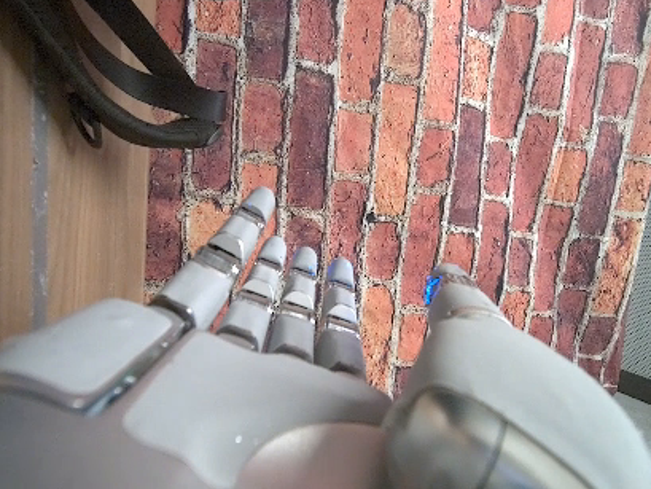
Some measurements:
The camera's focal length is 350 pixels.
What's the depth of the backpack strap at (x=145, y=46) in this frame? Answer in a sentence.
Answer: I'd estimate 29.7 centimeters.
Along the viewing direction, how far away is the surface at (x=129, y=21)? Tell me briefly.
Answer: Somewhere near 28.0 centimeters.
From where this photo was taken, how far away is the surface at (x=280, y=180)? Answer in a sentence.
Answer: That's 53.8 centimeters.
